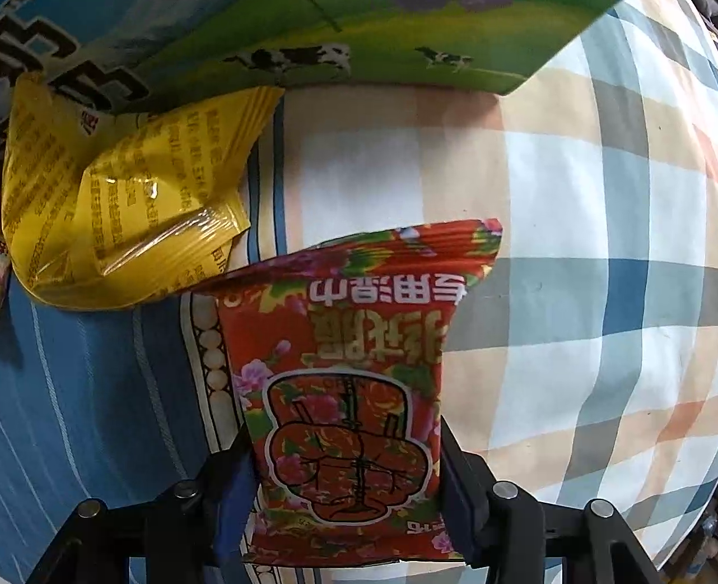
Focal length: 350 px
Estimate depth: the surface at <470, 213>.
10.9 cm
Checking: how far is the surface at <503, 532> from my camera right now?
5.3 cm
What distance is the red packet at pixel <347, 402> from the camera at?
7.8 cm
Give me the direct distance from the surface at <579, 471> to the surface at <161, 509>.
17.2 cm
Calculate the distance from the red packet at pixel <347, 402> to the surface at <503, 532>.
4.7 cm
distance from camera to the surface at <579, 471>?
12.6 cm
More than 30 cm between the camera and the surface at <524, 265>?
no
